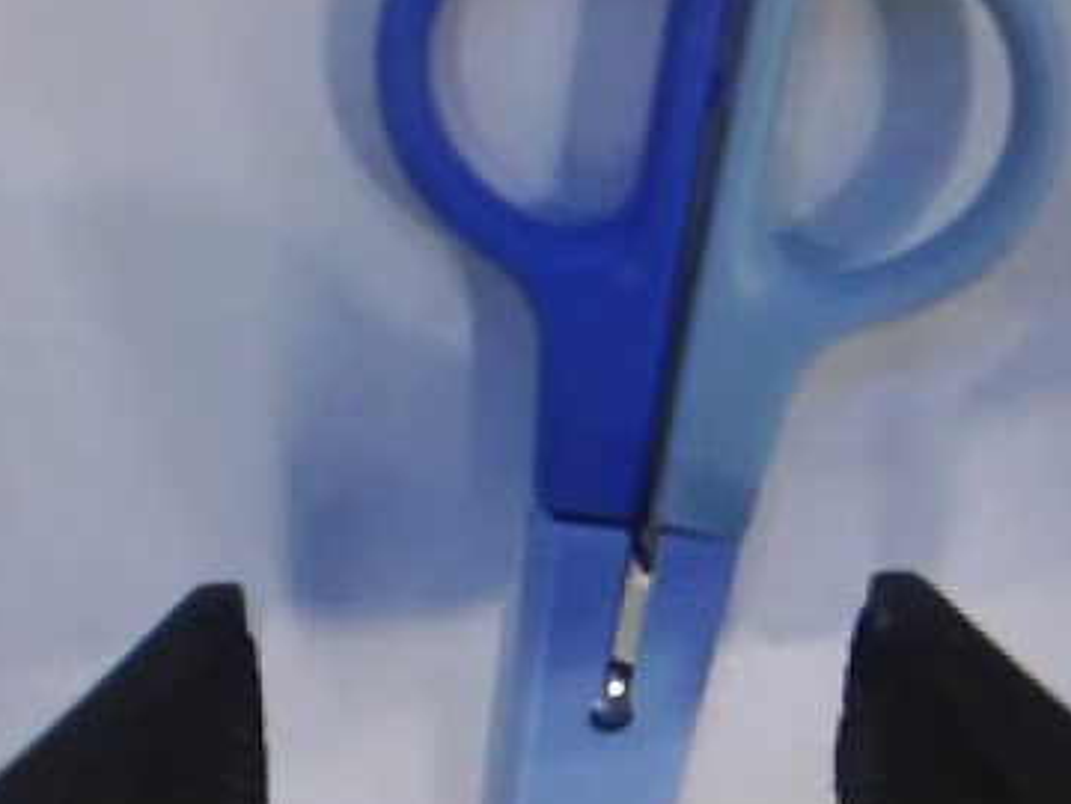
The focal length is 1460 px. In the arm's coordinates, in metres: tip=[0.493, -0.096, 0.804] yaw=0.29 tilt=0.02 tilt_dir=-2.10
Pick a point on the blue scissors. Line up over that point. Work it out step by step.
Blue scissors: at (650, 430)
Where the gripper would land: (545, 584)
Gap right in the picture ≈ 0.008 m
Gap up in the picture ≈ 0.014 m
Picture right, in the arm's axes = (cos(yaw), sin(yaw)) = (cos(0.29), sin(0.29)) = (0.958, 0.286)
Picture up, in the arm's axes = (-sin(yaw), cos(yaw)) = (-0.286, 0.958)
Move = gap right · picture right + gap up · picture up = 0.008 · (0.958, 0.286) + 0.014 · (-0.286, 0.958) = (0.004, 0.016) m
Target = tip + move = (0.493, -0.096) + (0.004, 0.016) = (0.497, -0.080) m
Distance to move = √(0.004² + 0.016²) = 0.016 m
Lined up to begin with (within 0.02 m)? 0.016 < 0.02, so yes
